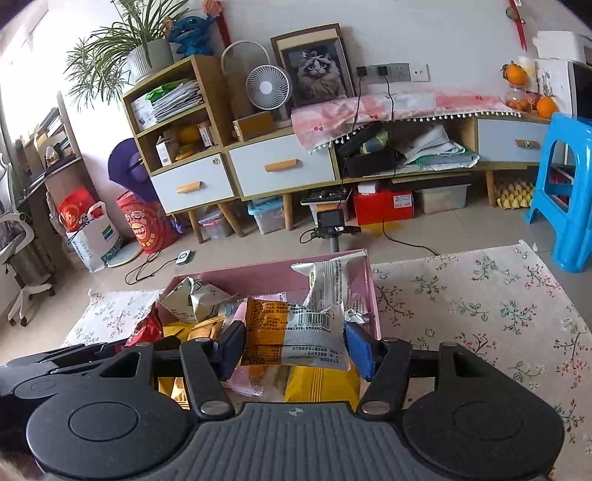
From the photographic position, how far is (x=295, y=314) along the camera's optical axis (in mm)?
140

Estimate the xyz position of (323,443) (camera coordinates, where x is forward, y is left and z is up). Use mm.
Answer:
(45, -5, -35)

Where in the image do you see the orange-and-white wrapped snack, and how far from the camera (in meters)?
(292,337), 0.132 meters

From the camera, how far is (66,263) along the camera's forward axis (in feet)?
5.195

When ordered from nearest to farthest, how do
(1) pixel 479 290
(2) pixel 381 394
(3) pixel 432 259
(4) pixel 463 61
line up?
(2) pixel 381 394 → (1) pixel 479 290 → (3) pixel 432 259 → (4) pixel 463 61

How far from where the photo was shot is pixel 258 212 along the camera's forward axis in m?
1.115

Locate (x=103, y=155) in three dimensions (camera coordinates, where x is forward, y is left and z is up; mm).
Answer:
(1271, 1172, 645)

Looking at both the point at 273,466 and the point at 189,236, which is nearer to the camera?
the point at 273,466

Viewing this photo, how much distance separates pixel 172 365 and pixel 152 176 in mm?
1178

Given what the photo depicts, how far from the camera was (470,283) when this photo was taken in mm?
267

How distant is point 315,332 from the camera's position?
0.436ft

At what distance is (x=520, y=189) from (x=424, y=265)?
105.8 cm

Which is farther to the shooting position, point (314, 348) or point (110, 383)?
point (314, 348)

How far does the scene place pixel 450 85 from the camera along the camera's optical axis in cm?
85.9

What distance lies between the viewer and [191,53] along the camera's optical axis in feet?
2.739

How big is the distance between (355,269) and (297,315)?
0.436ft

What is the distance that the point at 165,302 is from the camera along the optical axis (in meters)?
0.292

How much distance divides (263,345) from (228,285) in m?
0.215
